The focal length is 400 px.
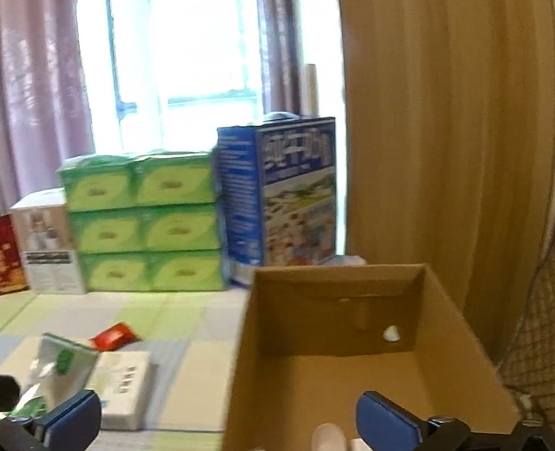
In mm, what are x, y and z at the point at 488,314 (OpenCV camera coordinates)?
(526, 194, 897)

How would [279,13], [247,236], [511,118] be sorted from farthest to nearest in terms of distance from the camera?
[279,13]
[511,118]
[247,236]

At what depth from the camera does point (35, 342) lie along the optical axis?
55.4cm

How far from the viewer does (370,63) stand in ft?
2.34

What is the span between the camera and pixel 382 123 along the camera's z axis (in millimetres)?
750

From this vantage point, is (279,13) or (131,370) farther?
(279,13)

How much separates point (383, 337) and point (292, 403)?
0.15 meters

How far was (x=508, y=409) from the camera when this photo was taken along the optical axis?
24.9 cm

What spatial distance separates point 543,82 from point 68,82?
5.270 ft

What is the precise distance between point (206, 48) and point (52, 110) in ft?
2.31

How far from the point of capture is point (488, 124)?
2.468 ft

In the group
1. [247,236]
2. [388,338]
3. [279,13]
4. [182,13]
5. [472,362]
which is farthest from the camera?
[182,13]

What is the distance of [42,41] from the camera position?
1.38 meters

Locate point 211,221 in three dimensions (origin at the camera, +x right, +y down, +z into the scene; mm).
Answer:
(-106, -7, 657)

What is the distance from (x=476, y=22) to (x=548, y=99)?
0.23 metres

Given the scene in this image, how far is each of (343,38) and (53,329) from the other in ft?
2.38

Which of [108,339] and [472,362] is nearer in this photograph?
[472,362]

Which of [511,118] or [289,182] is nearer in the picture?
[289,182]

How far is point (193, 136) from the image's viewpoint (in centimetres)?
179.0

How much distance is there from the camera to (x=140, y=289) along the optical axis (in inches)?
27.79

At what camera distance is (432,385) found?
0.43 meters

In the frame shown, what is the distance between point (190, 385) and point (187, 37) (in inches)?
62.77

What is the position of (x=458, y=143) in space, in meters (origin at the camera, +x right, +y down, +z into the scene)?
(0.366, -0.176, 0.764)
